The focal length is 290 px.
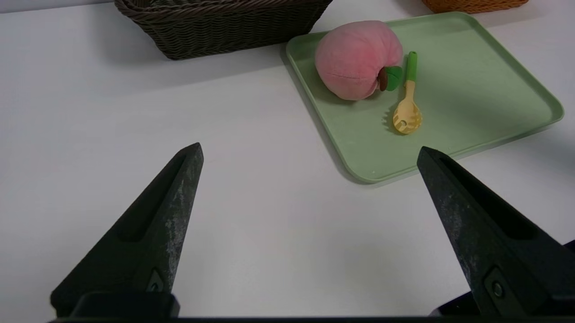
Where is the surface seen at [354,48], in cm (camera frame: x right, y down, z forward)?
(8.2, -14.0, 35.2)

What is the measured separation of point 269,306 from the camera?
10.95 inches

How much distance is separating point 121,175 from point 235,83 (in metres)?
0.191

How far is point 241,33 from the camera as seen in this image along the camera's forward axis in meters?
0.406

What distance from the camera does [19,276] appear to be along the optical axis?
0.880ft

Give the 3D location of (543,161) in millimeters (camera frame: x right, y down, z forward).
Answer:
(357, -2, 399)

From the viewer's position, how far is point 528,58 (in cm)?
51.0

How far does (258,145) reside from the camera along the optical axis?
14.37 inches

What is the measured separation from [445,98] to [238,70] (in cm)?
31.4

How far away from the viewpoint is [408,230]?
33.1 cm

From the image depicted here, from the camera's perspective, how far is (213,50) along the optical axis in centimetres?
42.2

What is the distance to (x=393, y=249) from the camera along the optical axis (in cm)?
31.8

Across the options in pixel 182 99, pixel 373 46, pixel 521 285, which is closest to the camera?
pixel 521 285

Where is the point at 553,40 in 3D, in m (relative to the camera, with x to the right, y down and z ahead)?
(0.503, -0.233, 0.543)

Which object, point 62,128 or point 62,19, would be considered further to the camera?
point 62,19

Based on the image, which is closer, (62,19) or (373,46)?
(373,46)

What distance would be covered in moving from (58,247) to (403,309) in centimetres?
35.0

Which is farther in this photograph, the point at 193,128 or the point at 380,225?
the point at 193,128

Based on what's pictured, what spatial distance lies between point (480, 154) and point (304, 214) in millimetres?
266

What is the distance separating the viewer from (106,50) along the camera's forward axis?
0.417 meters

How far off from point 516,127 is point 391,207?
0.831 feet

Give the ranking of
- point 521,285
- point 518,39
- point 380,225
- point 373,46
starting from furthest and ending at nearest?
point 518,39
point 373,46
point 380,225
point 521,285

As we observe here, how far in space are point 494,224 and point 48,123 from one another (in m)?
0.447
